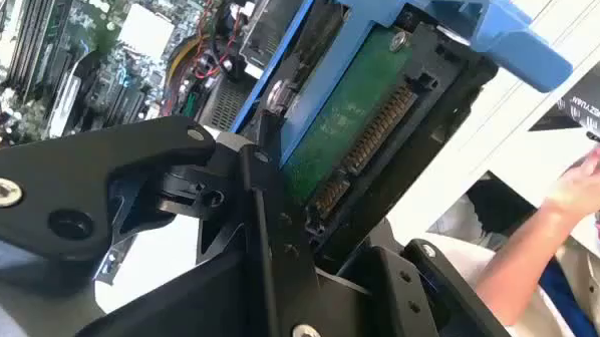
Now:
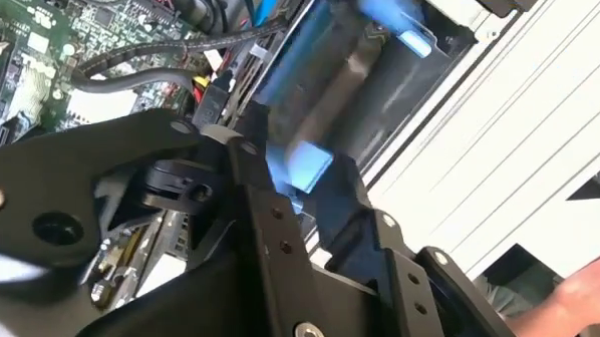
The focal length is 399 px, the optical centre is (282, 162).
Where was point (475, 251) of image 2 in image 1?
[457, 171]
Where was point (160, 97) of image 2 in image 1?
[192, 28]
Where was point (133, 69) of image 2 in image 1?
[172, 4]
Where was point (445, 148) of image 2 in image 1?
hidden
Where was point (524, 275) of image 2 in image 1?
[516, 222]
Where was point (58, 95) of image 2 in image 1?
[111, 27]
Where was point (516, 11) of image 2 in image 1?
out of view
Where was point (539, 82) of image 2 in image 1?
hidden
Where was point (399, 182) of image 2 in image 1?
hidden
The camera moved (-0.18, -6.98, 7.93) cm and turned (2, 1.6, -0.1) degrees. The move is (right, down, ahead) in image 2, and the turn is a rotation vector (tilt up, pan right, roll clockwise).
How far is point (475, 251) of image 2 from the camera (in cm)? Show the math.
In image 1: (457, 171)
Lens distortion: small
With the camera's turn undone = (457, 171) rotated by (-2, -1.6, 0.1) degrees = (444, 185)
Shift in y = 185 - 251 = -66 px
Pixels from centre = 185 - 162 = 23 px
Depth = (focal length * move down - pixels from centre * move ahead) / shift = (399 * (-6.98) - 23 * 7.93) / (-66) = (-2785.02 - 182.39) / (-66) = -2967.41 / (-66) = 45.0 cm
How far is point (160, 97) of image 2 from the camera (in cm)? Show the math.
In image 1: (192, 28)
Lens distortion: small
With the camera's turn undone = (192, 28) rotated by (-2, -1.6, 0.1) degrees = (181, 42)
Shift in y = 42 - 97 = -55 px
Pixels from centre = 42 - 162 = -120 px
Depth = (focal length * move down - pixels from centre * move ahead) / shift = (399 * (-6.98) - (-120) * 7.93) / (-55) = (-2785.02 - (-951.6)) / (-55) = -1833.42 / (-55) = 33.3 cm
